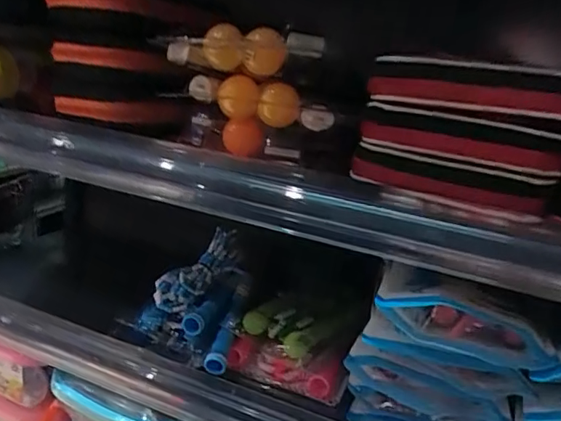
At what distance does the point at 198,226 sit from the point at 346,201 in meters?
0.521

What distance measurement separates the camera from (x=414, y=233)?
0.406 m

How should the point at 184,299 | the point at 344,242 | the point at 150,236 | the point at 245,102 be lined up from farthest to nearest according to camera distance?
the point at 150,236
the point at 184,299
the point at 245,102
the point at 344,242

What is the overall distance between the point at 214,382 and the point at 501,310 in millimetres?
294

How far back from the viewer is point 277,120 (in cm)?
47.0

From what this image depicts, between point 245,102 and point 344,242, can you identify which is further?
point 245,102

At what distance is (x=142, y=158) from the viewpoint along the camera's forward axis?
48.5 centimetres

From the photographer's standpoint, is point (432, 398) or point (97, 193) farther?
point (97, 193)

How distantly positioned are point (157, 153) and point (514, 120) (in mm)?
299

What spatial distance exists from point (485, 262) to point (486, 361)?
0.091 m

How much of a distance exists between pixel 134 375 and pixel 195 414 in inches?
3.36

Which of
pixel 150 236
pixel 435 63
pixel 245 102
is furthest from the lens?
pixel 150 236

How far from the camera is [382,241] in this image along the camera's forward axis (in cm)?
41.3

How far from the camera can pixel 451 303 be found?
407mm

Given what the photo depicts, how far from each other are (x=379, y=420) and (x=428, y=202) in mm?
223

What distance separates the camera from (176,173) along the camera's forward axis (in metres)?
0.473

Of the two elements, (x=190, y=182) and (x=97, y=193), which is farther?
(x=97, y=193)

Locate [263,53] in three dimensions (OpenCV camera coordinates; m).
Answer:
(-0.014, -0.126, 0.417)

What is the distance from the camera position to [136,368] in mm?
569

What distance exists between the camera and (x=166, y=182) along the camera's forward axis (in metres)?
0.476

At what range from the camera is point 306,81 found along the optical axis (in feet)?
1.530

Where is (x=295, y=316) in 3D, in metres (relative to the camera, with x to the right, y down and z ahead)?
(0.017, 0.121, 0.584)

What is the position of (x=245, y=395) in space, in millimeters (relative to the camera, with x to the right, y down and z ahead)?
(-37, 195, 530)
